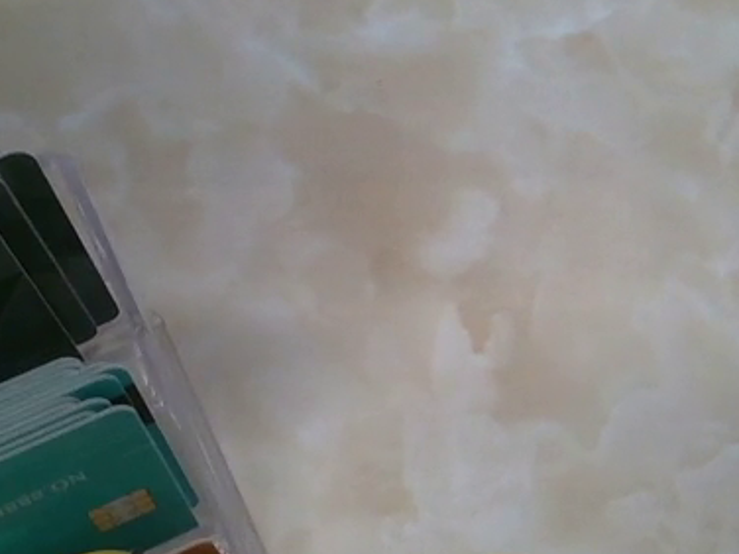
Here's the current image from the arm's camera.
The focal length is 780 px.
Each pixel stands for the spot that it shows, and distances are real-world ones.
- need distance the spot at pixel <262, 325> to the spot at pixel <661, 352>
No need to be exact.
- 10 centimetres.
- Determine the distance from the spot at pixel <643, 315> to the spot at pixel <384, 10>. No need to be exact.
- 10 centimetres.
- Can you measure the spot at pixel <346, 101> to the spot at pixel <350, 362>? No need to be exact.
- 7 centimetres.
- From the camera, how far is the spot at pixel <118, 48>? No need to be exact.
- 19 centimetres.
- Need depth of the spot at pixel <346, 101> from the camera. No need to be exact.
- 20 centimetres.
- Along the viewing direction, how far away is the spot at pixel <661, 352>? No need to be exact.
- 21 centimetres.
